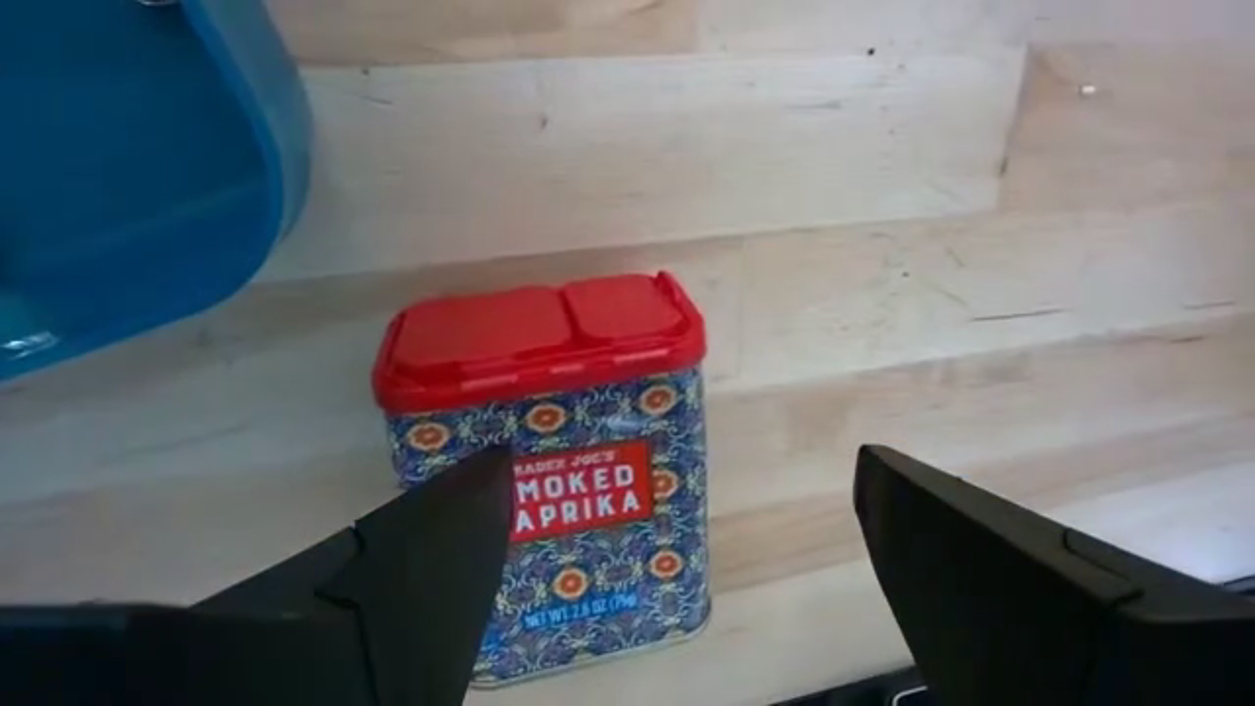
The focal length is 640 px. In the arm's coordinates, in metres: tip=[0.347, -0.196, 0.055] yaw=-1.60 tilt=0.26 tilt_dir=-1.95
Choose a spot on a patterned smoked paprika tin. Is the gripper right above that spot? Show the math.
Patterned smoked paprika tin: pixel (552, 371)
Going straight down, the gripper lands at: (658, 411)
Gap right in the picture ≈ -0.021 m
Gap up in the picture ≈ 0.011 m
Picture right, in the arm's axes = (cos(yaw), sin(yaw)) = (cos(-1.60), sin(-1.60)) = (-0.029, -1.000)
Picture up, in the arm's axes = (-sin(yaw), cos(yaw)) = (1.000, -0.029)
Move = gap right × picture right + gap up × picture up = -0.021 × (-0.029, -1.000) + 0.011 × (1.000, -0.029) = (0.012, 0.021) m
Target = tip + move = (0.347, -0.196) + (0.012, 0.021) = (0.359, -0.175) m
Length of the move = √(0.012² + 0.021²) = 0.024 m
Lined up (within 0.02 m)? 0.024 ≥ 0.02, so no
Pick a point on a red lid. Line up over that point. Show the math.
Red lid: pixel (524, 342)
Going straight down, the gripper lands at: (658, 411)
Gap right in the picture ≈ -0.025 m
Gap up in the picture ≈ 0.015 m
Picture right, in the arm's axes = (cos(yaw), sin(yaw)) = (cos(-1.60), sin(-1.60)) = (-0.029, -1.000)
Picture up, in the arm's axes = (-sin(yaw), cos(yaw)) = (1.000, -0.029)
Move = gap right × picture right + gap up × picture up = -0.025 × (-0.029, -1.000) + 0.015 × (1.000, -0.029) = (0.016, 0.025) m
Target = tip + move = (0.347, -0.196) + (0.016, 0.025) = (0.363, -0.171) m
Length of the move = √(0.016² + 0.025²) = 0.030 m
Lined up before moving (within 0.02 m)? 0.030 ≥ 0.02, so no
